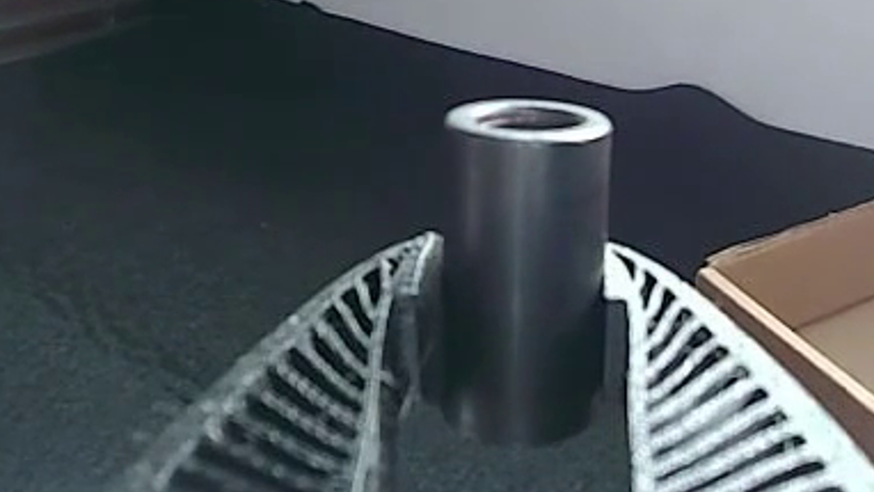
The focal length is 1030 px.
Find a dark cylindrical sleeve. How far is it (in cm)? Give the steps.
Location: (527, 175)
Opposite edges: (507, 445), (534, 100)
Apparent span = sqrt((534 - 507)**2 + (445 - 100)**2) = 346 px
Actual span ~ 4.1 cm
Depth = focal length * actual span / apparent span = 1030 * 4.1 / 346 = 12.2 cm
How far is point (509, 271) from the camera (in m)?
0.117
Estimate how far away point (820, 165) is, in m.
0.512
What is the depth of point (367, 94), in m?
0.607
